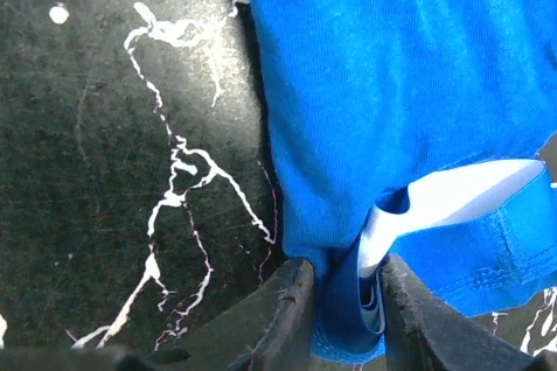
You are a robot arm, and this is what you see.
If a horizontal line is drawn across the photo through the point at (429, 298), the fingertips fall above it.
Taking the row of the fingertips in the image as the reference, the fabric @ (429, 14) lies above it.
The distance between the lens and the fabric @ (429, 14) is 12.2 cm.
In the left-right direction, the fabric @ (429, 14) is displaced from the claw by 2.1 cm right.
